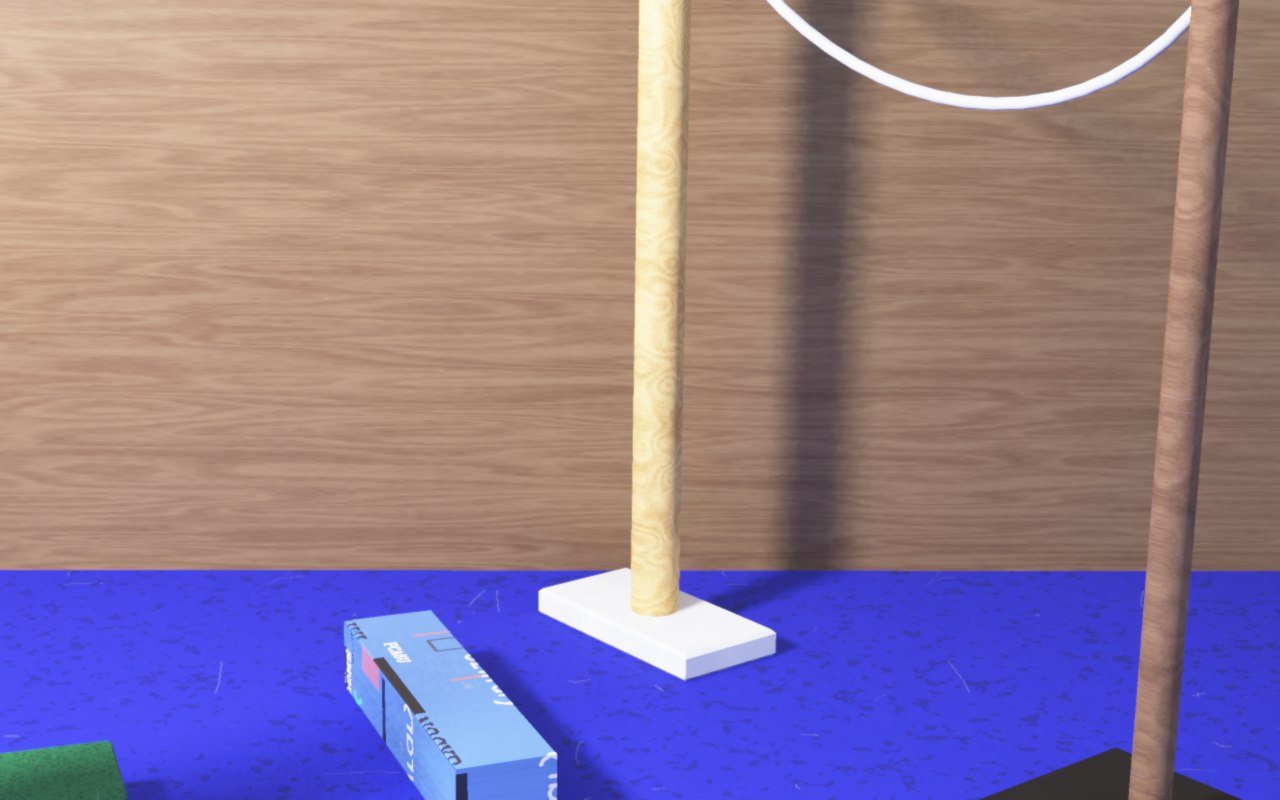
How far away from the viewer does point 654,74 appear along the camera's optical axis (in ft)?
3.534

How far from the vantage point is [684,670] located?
1.098m

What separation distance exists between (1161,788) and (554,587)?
39.8 centimetres

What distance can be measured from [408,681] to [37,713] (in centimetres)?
19.3

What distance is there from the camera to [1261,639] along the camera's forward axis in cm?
117.2

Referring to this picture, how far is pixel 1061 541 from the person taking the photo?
1273mm

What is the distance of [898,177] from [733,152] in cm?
9.4

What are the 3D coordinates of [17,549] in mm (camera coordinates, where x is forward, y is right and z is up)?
(1248, -360, -87)

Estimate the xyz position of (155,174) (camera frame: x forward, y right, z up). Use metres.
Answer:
(1.196, -0.269, 0.125)

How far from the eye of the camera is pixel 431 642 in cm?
105.0

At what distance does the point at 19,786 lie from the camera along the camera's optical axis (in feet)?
2.965

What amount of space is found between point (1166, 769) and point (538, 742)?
10.49 inches

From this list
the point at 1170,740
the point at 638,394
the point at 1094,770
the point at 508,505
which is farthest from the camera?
the point at 508,505

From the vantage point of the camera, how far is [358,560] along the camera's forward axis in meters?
1.258

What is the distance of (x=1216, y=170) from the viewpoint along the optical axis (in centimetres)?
83.5

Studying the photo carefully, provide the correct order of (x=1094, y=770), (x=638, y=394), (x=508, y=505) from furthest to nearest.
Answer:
(x=508, y=505), (x=638, y=394), (x=1094, y=770)

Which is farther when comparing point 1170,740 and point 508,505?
point 508,505

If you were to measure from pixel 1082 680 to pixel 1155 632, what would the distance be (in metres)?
0.233

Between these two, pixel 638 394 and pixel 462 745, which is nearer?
pixel 462 745

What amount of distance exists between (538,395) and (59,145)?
0.984 ft

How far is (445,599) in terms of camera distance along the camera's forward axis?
3.983 ft

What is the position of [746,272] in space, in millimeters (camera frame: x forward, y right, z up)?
(1224, 60, 72)
